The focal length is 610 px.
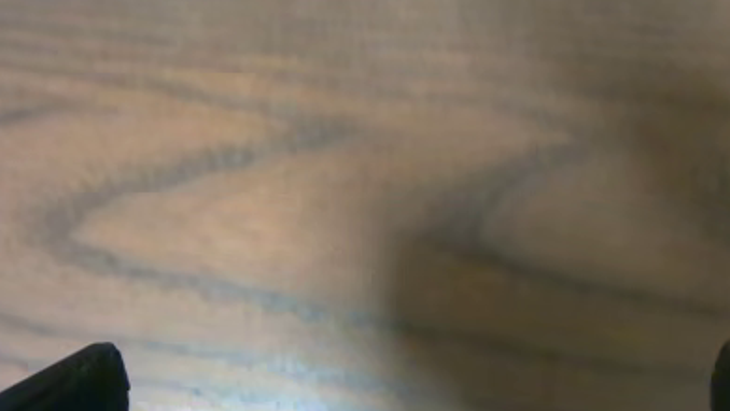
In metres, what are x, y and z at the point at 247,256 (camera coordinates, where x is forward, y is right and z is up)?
(0.206, -0.038, -0.017)

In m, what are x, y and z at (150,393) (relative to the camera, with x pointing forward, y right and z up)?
(0.199, -0.067, -0.059)

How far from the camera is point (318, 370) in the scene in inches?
7.61

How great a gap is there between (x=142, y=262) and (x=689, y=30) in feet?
0.681

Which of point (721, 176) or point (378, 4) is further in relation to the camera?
point (378, 4)

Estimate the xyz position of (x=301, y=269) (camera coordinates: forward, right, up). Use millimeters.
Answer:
(202, -20, -21)

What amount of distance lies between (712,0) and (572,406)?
15.1cm

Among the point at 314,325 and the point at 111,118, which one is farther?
the point at 111,118

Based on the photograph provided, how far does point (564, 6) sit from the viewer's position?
0.214 m

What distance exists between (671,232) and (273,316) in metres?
0.130

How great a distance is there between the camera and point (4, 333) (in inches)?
8.30

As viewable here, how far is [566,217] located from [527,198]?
14 mm

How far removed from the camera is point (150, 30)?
0.236m

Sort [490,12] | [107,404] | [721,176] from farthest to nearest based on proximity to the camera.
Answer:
1. [490,12]
2. [721,176]
3. [107,404]

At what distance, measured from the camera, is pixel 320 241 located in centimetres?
20.4

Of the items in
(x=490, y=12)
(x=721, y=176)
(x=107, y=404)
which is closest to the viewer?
(x=107, y=404)

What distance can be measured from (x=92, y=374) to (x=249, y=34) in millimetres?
164

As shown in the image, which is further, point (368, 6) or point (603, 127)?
point (368, 6)

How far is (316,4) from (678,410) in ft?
0.604

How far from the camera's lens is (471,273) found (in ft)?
0.637

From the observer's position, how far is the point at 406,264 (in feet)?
0.649

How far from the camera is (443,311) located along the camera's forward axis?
0.192 metres

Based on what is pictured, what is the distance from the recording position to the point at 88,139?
0.743 feet
